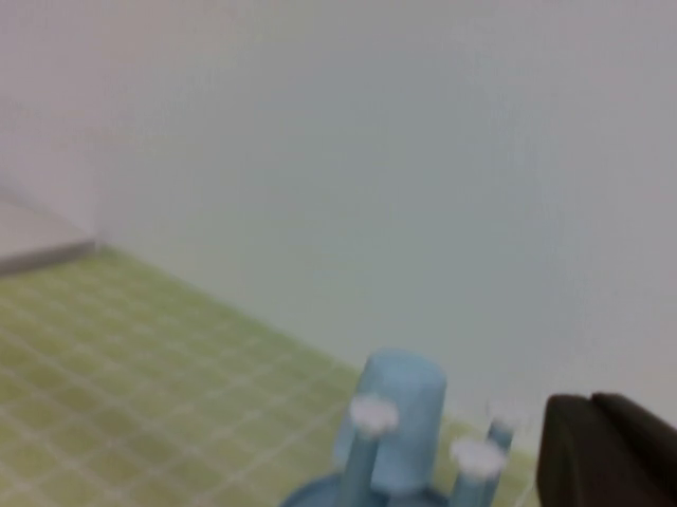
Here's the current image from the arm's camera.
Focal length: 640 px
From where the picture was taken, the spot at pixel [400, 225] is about 68.8 cm away.
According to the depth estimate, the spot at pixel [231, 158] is 79.6 cm from the camera.
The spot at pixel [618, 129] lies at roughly 55.3 cm from the camera.
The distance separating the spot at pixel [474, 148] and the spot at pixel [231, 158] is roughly 31.5 cm.
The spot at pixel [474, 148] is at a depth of 62.4 cm.
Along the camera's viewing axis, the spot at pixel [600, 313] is 59.4 cm out.
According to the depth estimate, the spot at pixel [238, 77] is 76.1 cm from the camera.
